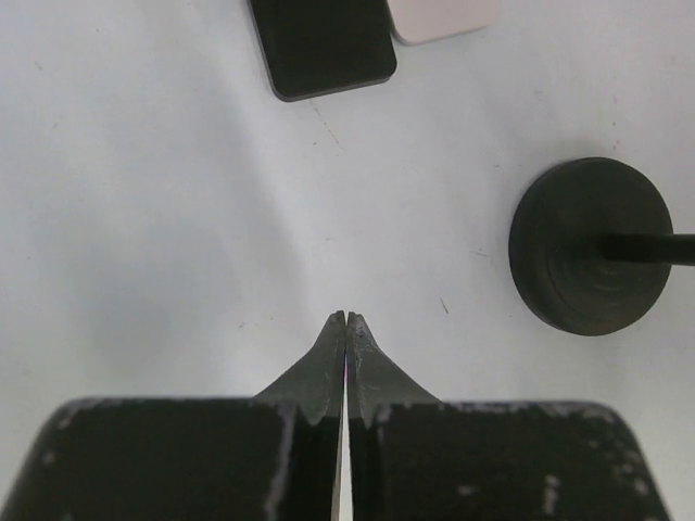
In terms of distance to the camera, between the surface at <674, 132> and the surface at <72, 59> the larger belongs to the surface at <674, 132>.
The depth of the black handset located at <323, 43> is 22.4 centimeters.
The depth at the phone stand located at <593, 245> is 25.4 centimeters.
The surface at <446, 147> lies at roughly 24.9 centimeters from the camera.
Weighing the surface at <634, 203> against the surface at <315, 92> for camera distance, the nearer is the surface at <315, 92>.
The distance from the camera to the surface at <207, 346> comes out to 22.3 centimeters.
